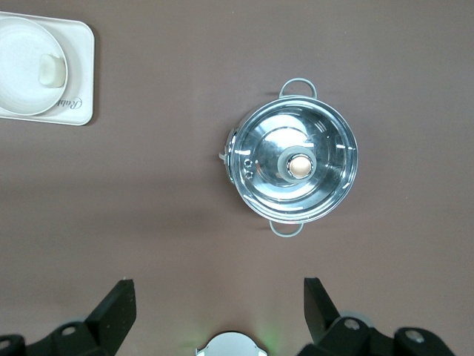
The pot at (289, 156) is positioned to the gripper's right.
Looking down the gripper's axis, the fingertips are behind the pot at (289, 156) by 0.349 m.
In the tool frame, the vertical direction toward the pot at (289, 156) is up.
